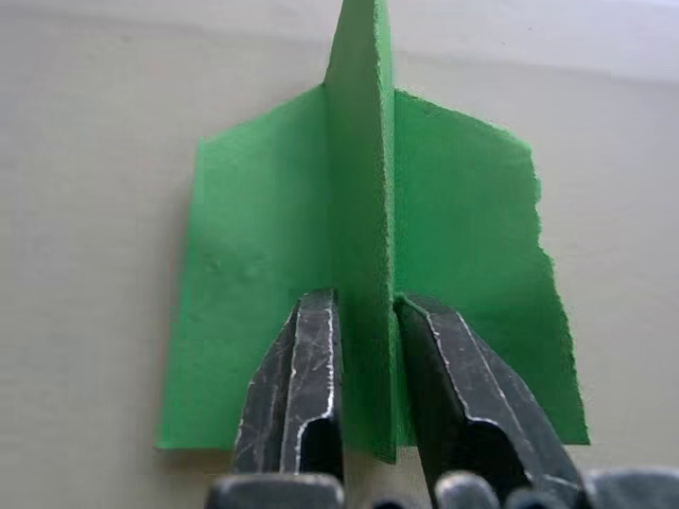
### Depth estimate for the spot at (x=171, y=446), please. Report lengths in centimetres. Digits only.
8.8

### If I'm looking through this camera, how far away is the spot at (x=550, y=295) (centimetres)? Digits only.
10.4

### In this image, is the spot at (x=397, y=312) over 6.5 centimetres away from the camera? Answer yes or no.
yes

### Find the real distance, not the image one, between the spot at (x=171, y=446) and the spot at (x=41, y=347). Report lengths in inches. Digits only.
1.5

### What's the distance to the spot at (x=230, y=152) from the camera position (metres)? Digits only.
0.111

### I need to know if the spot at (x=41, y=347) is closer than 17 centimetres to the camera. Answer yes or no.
yes

